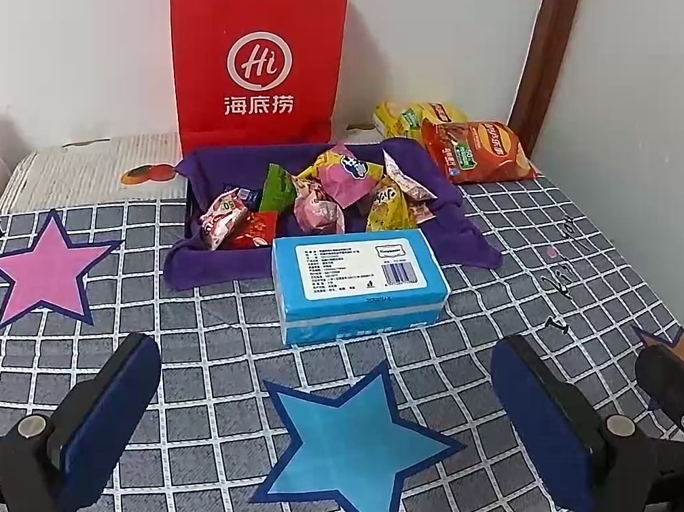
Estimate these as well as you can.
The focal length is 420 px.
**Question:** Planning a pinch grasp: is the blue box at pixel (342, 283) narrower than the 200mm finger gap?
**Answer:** yes

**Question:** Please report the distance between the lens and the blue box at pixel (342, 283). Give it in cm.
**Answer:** 36.7cm

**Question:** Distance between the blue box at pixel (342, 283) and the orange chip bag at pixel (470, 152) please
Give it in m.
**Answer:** 0.352m

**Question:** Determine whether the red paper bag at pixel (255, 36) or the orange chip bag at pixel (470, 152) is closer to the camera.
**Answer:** the red paper bag

